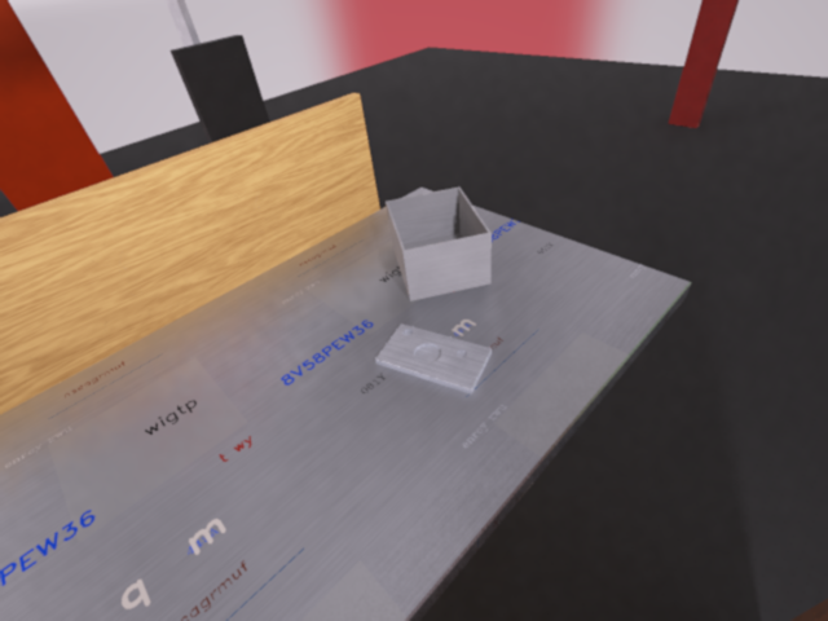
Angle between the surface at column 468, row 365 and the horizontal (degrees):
0
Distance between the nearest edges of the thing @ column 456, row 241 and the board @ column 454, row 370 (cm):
5.4
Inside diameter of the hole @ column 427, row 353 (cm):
3.3
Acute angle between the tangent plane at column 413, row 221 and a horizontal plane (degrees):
90
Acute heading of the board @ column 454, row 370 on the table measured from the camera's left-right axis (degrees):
27
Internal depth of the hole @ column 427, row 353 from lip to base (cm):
0.5
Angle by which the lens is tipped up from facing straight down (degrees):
49
